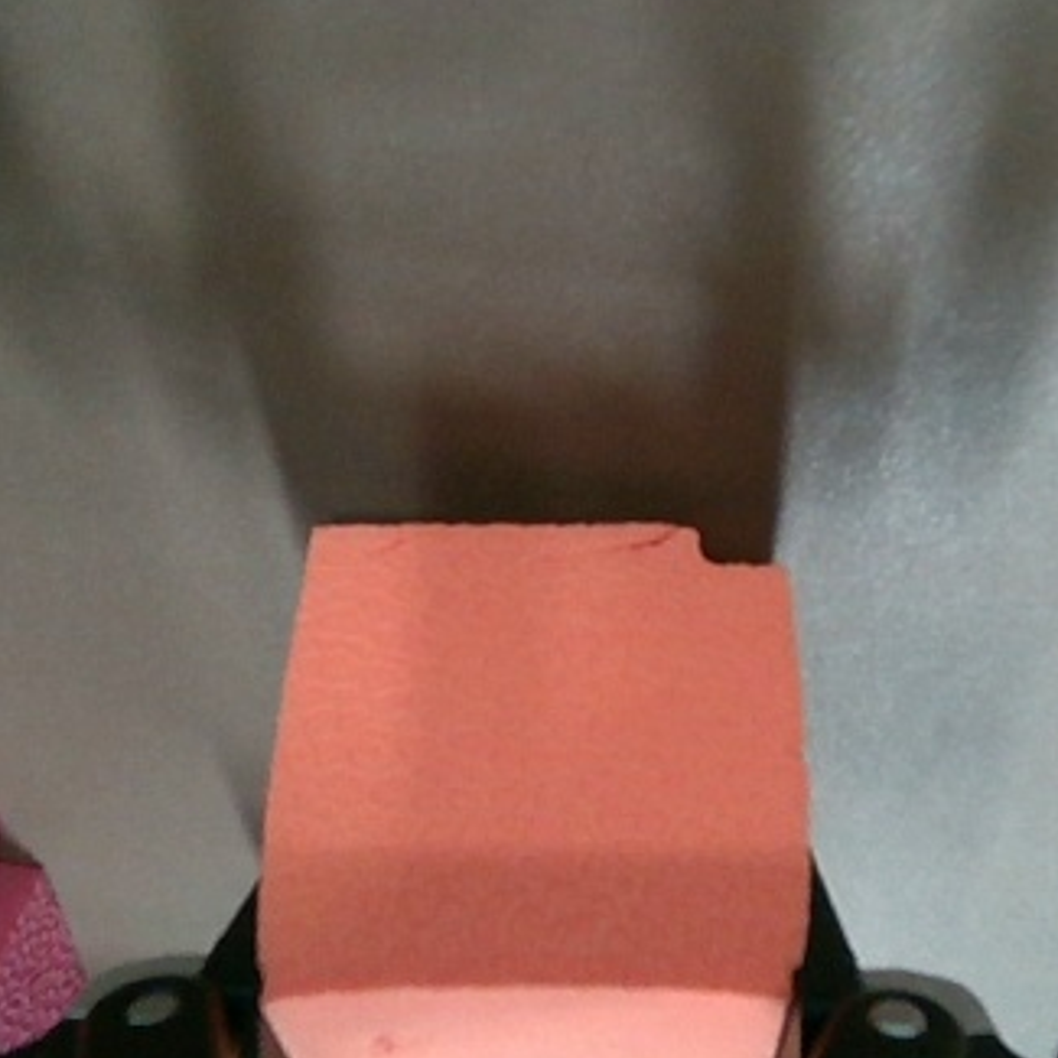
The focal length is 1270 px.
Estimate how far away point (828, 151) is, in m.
0.13
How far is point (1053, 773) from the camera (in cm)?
19.2
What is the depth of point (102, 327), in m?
0.15
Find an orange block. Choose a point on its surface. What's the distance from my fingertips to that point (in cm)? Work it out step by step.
Where the fingertips would meet: at (549, 940), depth ≈ 16.4 cm
Orange block: at (535, 913), depth ≈ 12.9 cm
Ahead = object depth − fingertip depth = 12.9 − 16.4 = -3.5 cm
Right of the fingertips ≈ 0.1 cm
Down from the fingertips ≈ -1.6 cm
Straight-line distance = √(ahead² + right² + down²) = √((-3.5)² + 0.1² + (-1.6)²) = 3.8 cm
